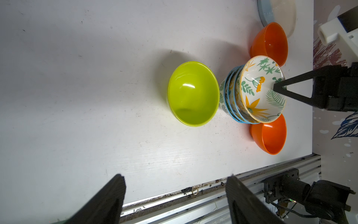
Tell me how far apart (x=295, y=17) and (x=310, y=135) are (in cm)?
44.6

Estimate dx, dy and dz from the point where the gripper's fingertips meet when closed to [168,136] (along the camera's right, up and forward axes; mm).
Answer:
(-19, -1, 169)

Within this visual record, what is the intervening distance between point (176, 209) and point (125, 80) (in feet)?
0.890

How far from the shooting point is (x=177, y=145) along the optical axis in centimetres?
27.3

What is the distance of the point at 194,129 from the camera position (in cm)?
29.1

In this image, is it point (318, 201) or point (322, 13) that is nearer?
point (318, 201)

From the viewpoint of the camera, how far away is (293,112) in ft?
1.558

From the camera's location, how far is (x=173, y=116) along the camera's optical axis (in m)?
0.269

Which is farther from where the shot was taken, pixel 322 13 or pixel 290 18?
pixel 322 13

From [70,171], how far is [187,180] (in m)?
0.217

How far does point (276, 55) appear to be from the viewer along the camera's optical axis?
363 mm

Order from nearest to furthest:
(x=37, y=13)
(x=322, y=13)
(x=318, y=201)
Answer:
(x=37, y=13), (x=318, y=201), (x=322, y=13)

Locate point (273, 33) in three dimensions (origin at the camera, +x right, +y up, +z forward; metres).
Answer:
(0.269, 0.198, 0.350)

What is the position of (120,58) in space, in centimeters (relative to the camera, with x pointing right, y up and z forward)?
(-10.2, 8.6, 22.6)

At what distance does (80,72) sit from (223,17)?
0.346m

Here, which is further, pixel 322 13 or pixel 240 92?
pixel 322 13

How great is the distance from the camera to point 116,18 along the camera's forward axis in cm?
22.3

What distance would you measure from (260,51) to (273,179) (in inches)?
14.57

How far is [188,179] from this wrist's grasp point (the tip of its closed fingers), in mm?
214

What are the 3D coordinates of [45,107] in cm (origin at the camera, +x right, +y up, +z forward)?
(-19.5, 0.3, 18.5)

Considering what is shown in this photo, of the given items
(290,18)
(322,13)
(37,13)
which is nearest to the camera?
(37,13)

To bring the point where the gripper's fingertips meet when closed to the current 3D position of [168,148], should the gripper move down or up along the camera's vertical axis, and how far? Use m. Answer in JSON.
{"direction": "down", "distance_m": 0.027}

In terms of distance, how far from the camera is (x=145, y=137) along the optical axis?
245mm

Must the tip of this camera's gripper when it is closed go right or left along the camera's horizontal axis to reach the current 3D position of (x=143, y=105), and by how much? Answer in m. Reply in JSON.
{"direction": "left", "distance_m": 0.065}

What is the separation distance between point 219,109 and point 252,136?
4.98 inches

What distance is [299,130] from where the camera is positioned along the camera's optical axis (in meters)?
0.494

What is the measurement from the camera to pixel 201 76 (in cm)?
25.0
